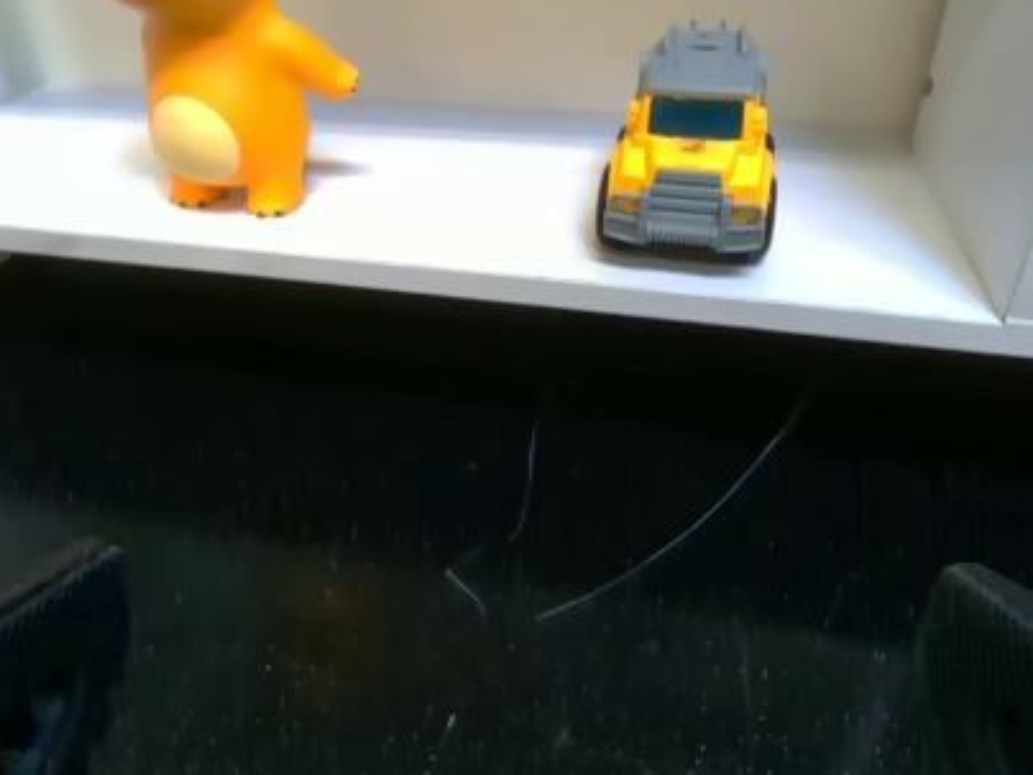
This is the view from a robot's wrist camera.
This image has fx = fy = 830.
To pick up the yellow toy truck, how wide is it across (mm)? Roughly is fine. Don't use digits.
fifty-two millimetres
The yellow toy truck is how far from the camera (mm)? Roughly is fine. Don't use digits.
two hundred eighty millimetres
